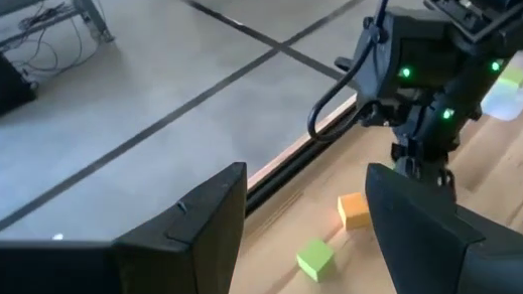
Compared with the fingertips, the green block at (314, 257) sits off to the side by 2.4 centimeters to the right.
Along where the gripper points, the separation between its tips and the green block at (314, 257) is 17.8 centimeters.
To grasp the orange block at (353, 201), the jaws have to slide right.
In the gripper's forward direction, the gap from the tips to the orange block at (353, 201) measures 23.1 centimeters.
